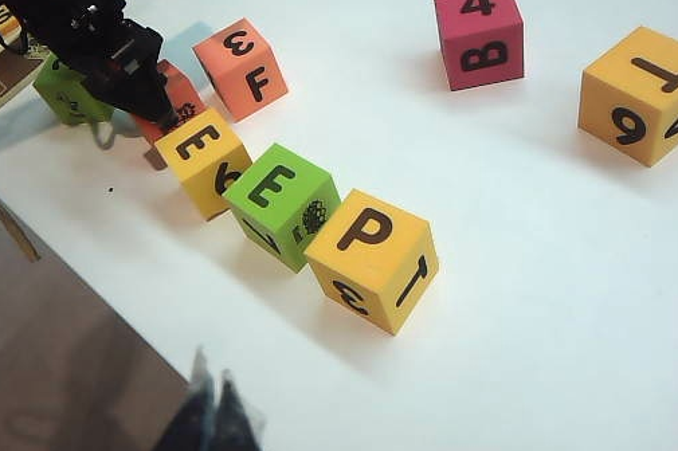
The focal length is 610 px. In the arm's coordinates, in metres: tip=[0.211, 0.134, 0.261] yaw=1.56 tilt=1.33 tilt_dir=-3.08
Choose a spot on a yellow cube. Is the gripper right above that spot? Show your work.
Yellow cube: pixel (638, 87)
Spot straight below the gripper: below the image
Error right in the image: about 0.164 m
Error up in the image: about 0.228 m
Image right, in the arm's axes = (cos(yaw), sin(yaw)) = (cos(1.56), sin(1.56)) = (0.011, 1.000)
Image up, in the arm's axes = (-sin(yaw), cos(yaw)) = (-1.000, 0.011)
Move = error right * image right + error up * image up = 0.164 * (0.011, 1.000) + 0.228 * (-1.000, 0.011) = (-0.226, 0.167) m
New position = tip + move = (0.211, 0.134) + (-0.226, 0.167) = (-0.015, 0.301) m
Distance to move = sqrt((-0.226)^2 + 0.167^2) = 0.281 m
Lined up (within 0.02 m)? 0.281 >= 0.02, so no
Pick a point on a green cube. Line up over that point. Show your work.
Green cube: pixel (283, 199)
Spot straight below the gripper: below the image
Error right in the image: about -0.042 m
Error up in the image: about 0.196 m
Image right, in the arm's axes = (cos(yaw), sin(yaw)) = (cos(1.56), sin(1.56)) = (0.011, 1.000)
Image up, in the arm's axes = (-sin(yaw), cos(yaw)) = (-1.000, 0.011)
Move = error right * image right + error up * image up = -0.042 * (0.011, 1.000) + 0.196 * (-1.000, 0.011) = (-0.196, -0.040) m
New position = tip + move = (0.211, 0.134) + (-0.196, -0.040) = (0.015, 0.094) m
Distance to move = sqrt((-0.196)^2 + (-0.040)^2) = 0.200 m
Lined up already (within 0.02 m)? 0.200 >= 0.02, so no
